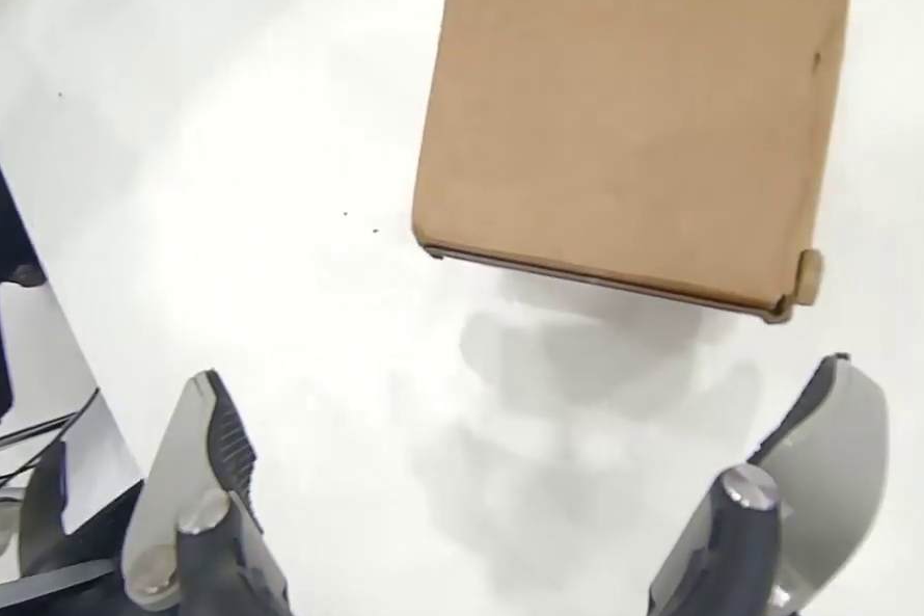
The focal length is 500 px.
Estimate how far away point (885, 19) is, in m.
0.147
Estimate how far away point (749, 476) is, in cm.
7.6
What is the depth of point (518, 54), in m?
0.101
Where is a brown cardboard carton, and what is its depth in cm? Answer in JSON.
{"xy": [641, 53], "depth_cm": 9.4}
